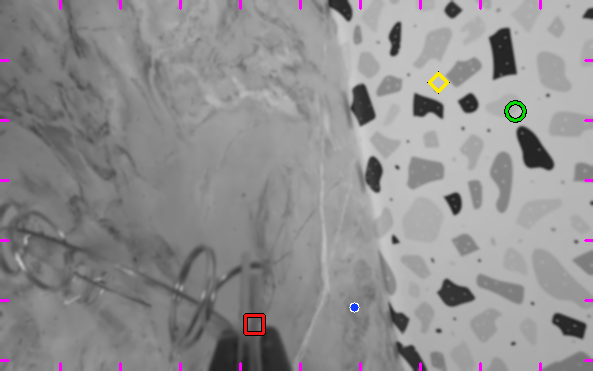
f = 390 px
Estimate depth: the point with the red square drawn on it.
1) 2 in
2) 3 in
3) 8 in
2
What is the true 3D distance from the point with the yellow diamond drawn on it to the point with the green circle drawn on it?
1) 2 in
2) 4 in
2
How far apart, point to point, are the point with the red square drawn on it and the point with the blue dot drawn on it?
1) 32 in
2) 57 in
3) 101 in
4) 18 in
4
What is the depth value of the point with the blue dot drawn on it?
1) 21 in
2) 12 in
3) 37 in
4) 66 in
1
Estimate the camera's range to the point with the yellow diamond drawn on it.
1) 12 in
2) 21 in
2
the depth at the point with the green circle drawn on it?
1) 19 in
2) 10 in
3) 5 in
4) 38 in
1
